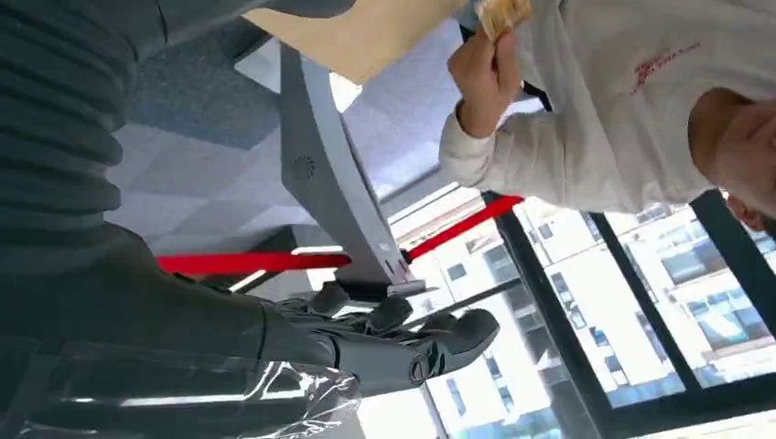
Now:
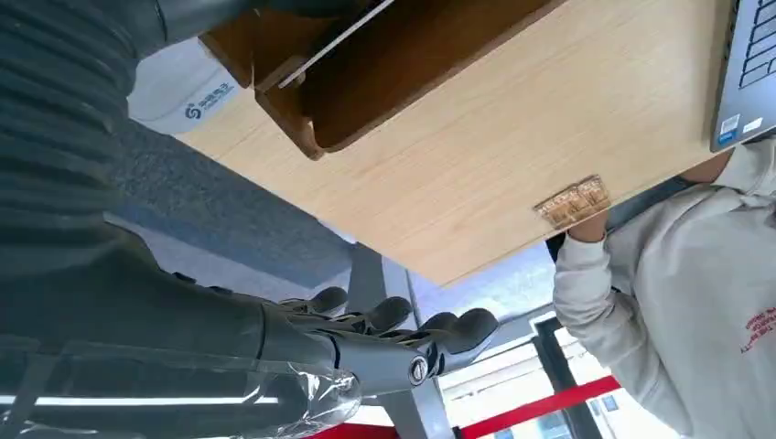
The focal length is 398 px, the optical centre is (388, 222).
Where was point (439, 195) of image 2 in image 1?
out of view
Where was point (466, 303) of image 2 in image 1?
[407, 148]
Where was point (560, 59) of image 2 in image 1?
out of view
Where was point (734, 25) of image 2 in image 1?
out of view
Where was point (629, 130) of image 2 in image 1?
out of view
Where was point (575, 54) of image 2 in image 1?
out of view
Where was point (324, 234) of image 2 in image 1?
[246, 86]
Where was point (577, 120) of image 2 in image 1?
out of view
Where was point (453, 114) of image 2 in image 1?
out of view
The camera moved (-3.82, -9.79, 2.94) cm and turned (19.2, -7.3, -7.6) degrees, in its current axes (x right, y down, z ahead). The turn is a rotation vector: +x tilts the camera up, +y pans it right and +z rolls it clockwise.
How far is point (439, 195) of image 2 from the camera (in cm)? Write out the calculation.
Match in image 1: out of view, so can't triangulate
Depth by eye ≈ 41.3 cm
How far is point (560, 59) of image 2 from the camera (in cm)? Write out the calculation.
Match in image 1: out of view, so can't triangulate
Depth by eye ≈ 29.8 cm
